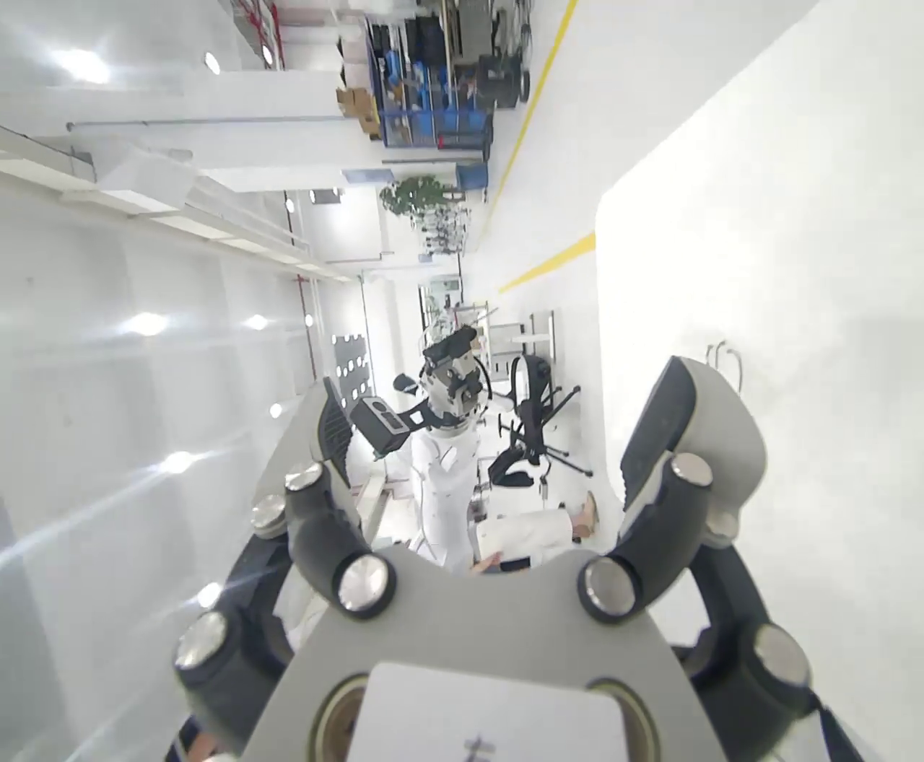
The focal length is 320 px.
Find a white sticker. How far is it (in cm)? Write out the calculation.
Location: (419, 713)
Opposite edges: (360, 712), (620, 712)
Size in the image = 620 − 360 = 260 px
Actual size ≈ 3.5 cm
Distance = focal length × actual size ÷ size in the image = 320 × 3.5 ÷ 260 = 4.3 cm
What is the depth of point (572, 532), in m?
2.48
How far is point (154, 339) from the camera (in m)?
3.99
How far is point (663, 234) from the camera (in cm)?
44.6
